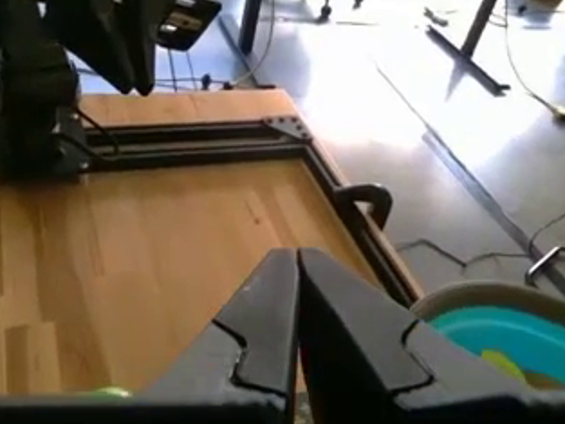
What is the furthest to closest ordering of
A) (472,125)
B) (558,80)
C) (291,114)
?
(558,80)
(472,125)
(291,114)

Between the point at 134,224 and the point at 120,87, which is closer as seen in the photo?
the point at 120,87

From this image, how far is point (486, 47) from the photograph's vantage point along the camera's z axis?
12.011ft

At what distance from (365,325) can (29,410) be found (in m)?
0.048

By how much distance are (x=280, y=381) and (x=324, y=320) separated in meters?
0.022

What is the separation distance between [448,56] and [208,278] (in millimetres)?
3173

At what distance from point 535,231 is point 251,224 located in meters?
1.907

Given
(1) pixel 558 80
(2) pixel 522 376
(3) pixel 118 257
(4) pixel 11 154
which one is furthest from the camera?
(1) pixel 558 80

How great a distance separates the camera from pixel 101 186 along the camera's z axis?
713 mm

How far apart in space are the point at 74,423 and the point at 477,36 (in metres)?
3.725

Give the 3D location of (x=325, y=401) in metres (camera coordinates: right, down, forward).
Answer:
(0.006, 0.027, 0.085)

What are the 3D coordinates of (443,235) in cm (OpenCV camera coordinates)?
(58.6, 8.1, 219.6)

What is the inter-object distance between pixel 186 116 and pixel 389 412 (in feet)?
2.727

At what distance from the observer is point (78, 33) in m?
0.369

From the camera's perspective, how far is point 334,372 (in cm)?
8.0

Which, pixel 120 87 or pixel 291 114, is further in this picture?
pixel 291 114

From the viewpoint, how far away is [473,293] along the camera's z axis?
0.405 m

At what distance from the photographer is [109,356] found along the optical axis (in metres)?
0.545

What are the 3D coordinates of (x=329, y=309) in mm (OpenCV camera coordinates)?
(6, 13, 81)

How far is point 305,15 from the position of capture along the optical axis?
3.480 m

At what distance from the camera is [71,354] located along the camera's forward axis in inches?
21.17

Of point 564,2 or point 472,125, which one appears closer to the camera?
point 472,125

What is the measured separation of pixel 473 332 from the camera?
1.339 ft
